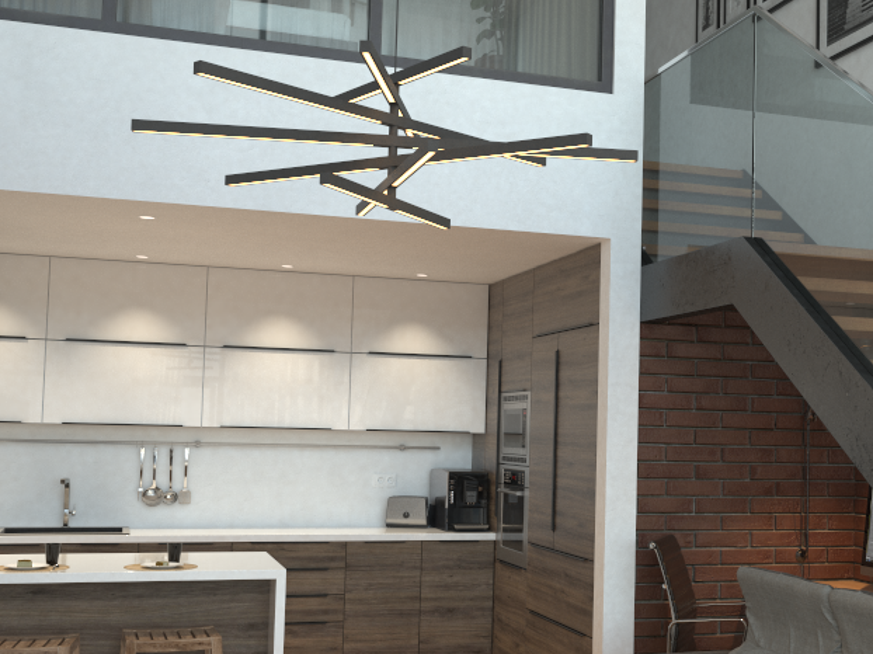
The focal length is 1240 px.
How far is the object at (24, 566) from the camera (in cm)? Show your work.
Edge pixels: (0, 567), (54, 566)
Physical span ~ 22.5 cm
Span in pixels = sqrt((54 - 0)**2 + (567 - 566)**2) = 54 px
Distance = focal length * physical span / span in pixels = 1240 * 22.5 / 54 = 516.7 cm
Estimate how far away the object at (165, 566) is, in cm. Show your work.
Edge pixels: (123, 566), (197, 566)
Physical span ~ 31.8 cm
Span in pixels = 197 - 123 = 74 px
Distance = focal length * physical span / span in pixels = 1240 * 31.8 / 74 = 532.9 cm
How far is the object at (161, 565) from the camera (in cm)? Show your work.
Edge pixels: (140, 565), (188, 566)
Physical span ~ 20.3 cm
Span in pixels = sqrt((188 - 140)**2 + (566 - 565)**2) = 48 px
Distance = focal length * physical span / span in pixels = 1240 * 20.3 / 48 = 524.4 cm
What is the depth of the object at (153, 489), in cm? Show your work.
Edge pixels: (156, 447), (156, 505)
Physical span ~ 34.6 cm
Span in pixels = 505 - 447 = 58 px
Distance = focal length * physical span / span in pixels = 1240 * 34.6 / 58 = 739.7 cm
